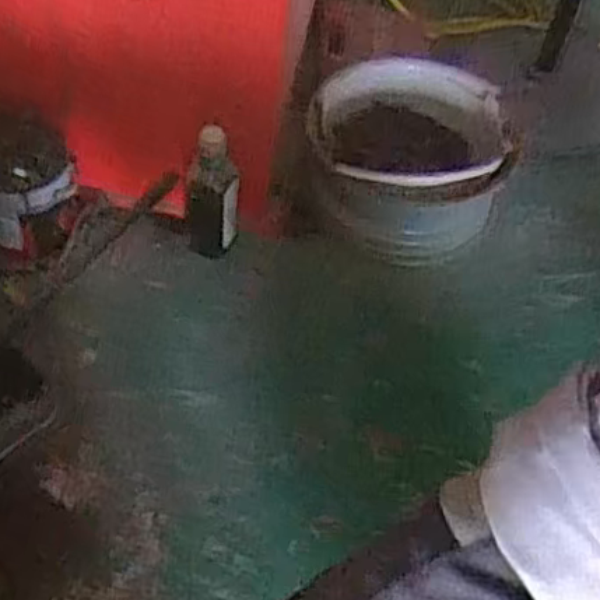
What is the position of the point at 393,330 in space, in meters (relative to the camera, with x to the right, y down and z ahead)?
(0.144, 0.048, 1.292)

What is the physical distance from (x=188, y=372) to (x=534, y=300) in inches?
22.56

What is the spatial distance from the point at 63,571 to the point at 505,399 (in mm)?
684

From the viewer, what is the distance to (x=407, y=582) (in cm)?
30.4

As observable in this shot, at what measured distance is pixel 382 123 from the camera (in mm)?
1486

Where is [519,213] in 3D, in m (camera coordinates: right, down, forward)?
(0.364, -0.145, 1.409)

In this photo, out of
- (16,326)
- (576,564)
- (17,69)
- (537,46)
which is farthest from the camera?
(537,46)

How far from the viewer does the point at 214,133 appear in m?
1.250

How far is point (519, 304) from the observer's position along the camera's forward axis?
1.355 m

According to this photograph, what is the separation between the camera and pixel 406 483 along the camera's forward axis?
3.799 ft

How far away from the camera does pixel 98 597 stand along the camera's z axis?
3.284 feet

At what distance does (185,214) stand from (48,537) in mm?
597

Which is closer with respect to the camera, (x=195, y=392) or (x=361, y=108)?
(x=195, y=392)

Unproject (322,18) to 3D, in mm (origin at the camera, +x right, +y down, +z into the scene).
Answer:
(45, -589, 1715)

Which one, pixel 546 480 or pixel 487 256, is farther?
pixel 487 256

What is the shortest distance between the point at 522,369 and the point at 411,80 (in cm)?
52.3

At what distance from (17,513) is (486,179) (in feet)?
2.849

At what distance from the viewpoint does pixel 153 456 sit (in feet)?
3.720

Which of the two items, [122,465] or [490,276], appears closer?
[122,465]

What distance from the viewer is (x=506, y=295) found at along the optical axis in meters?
1.364

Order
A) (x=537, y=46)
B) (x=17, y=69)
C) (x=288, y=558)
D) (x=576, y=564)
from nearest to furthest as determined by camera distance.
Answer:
1. (x=576, y=564)
2. (x=288, y=558)
3. (x=17, y=69)
4. (x=537, y=46)

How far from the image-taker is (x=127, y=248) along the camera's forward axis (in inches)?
52.85

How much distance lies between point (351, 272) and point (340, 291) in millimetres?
45
